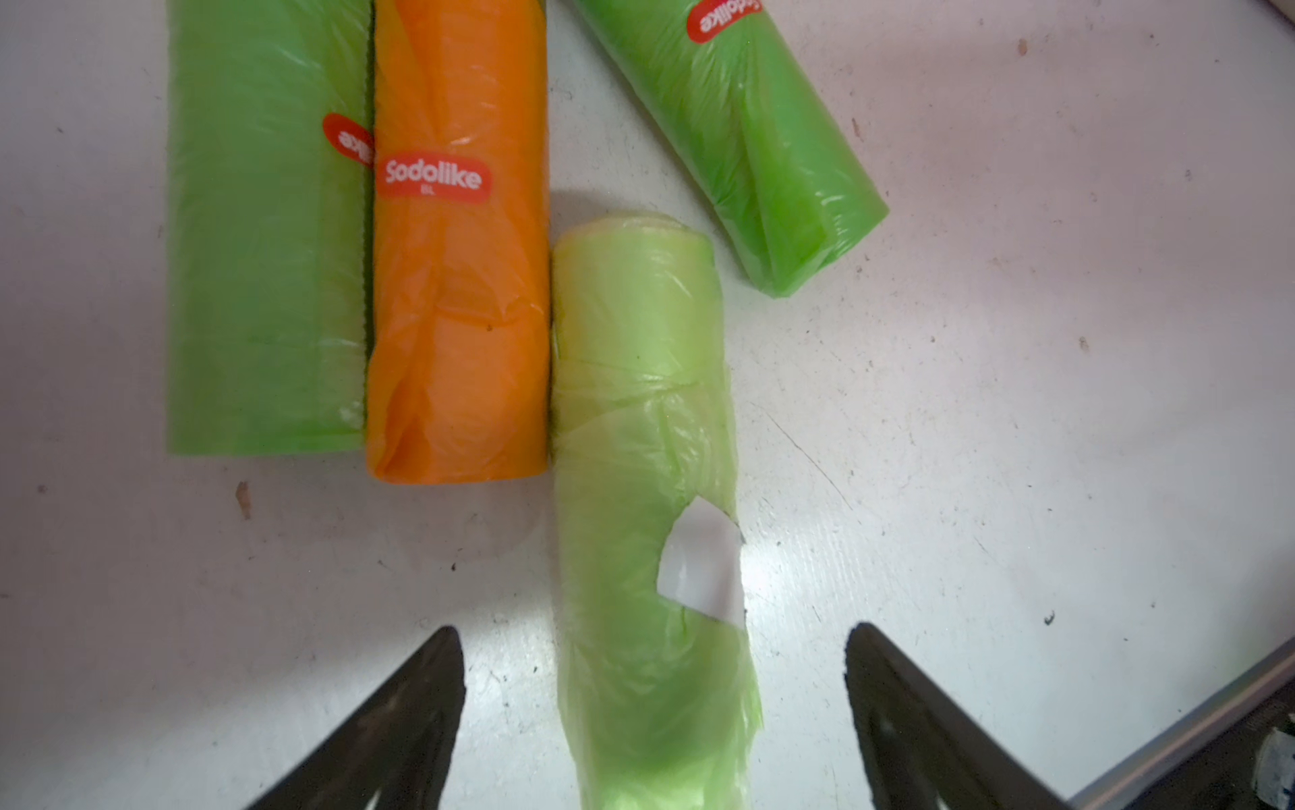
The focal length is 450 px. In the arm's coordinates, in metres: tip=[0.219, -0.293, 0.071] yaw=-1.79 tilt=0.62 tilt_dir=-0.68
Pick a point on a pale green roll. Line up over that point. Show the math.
Pale green roll: pixel (643, 422)
Going straight down, the gripper lands at: (634, 631)
Gap right in the picture ≈ 0.002 m
Gap up in the picture ≈ 0.046 m
Picture right, in the arm's axes = (cos(yaw), sin(yaw)) = (cos(-1.79), sin(-1.79)) = (-0.217, -0.976)
Picture up, in the arm's axes = (-sin(yaw), cos(yaw)) = (0.976, -0.217)
Move = gap right * picture right + gap up * picture up = 0.002 * (-0.217, -0.976) + 0.046 * (0.976, -0.217) = (0.044, -0.012) m
Goal = tip + move = (0.219, -0.293) + (0.044, -0.012) = (0.263, -0.305) m
Distance to move = sqrt(0.044^2 + (-0.012)^2) = 0.046 m
Lined up before the move (within 0.02 m)? 0.046 >= 0.02, so no
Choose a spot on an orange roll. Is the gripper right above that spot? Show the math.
Orange roll: pixel (460, 279)
Going straight down, the gripper lands at: (634, 631)
Gap right in the picture ≈ -0.040 m
Gap up in the picture ≈ 0.077 m
Picture right, in the arm's axes = (cos(yaw), sin(yaw)) = (cos(-1.79), sin(-1.79)) = (-0.217, -0.976)
Picture up, in the arm's axes = (-sin(yaw), cos(yaw)) = (0.976, -0.217)
Move = gap right * picture right + gap up * picture up = -0.040 * (-0.217, -0.976) + 0.077 * (0.976, -0.217) = (0.084, 0.022) m
Goal = tip + move = (0.219, -0.293) + (0.084, 0.022) = (0.303, -0.271) m
Distance to move = sqrt(0.084^2 + 0.022^2) = 0.087 m
Lined up (within 0.02 m)? 0.087 >= 0.02, so no
